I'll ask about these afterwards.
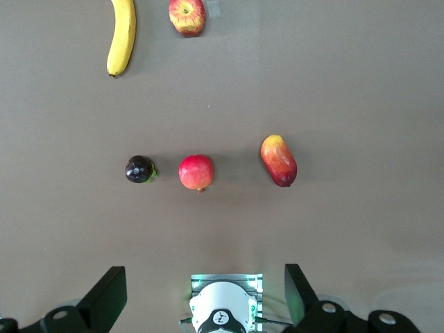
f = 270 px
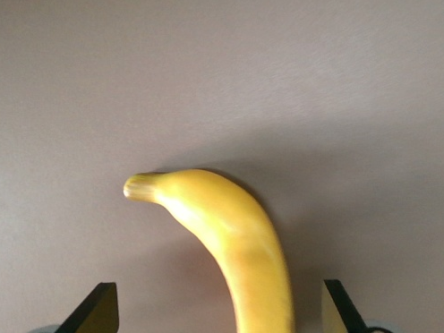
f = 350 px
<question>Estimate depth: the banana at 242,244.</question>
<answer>19.3 centimetres</answer>
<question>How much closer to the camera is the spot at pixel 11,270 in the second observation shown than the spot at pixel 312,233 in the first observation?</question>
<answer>43.9 centimetres</answer>
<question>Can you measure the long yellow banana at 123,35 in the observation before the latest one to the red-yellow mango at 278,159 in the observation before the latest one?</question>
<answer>39.9 centimetres</answer>
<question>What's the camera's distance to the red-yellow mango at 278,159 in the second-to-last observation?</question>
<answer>56.6 centimetres</answer>
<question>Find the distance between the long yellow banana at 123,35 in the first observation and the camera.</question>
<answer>52.5 centimetres</answer>
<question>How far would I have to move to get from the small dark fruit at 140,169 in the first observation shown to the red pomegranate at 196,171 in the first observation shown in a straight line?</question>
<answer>12.4 centimetres</answer>
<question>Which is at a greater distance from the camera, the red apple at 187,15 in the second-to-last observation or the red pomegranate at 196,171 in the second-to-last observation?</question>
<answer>the red pomegranate</answer>
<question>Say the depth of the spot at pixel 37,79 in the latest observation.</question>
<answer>23.4 centimetres</answer>
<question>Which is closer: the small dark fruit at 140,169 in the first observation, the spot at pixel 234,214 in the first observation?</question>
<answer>the small dark fruit at 140,169 in the first observation</answer>
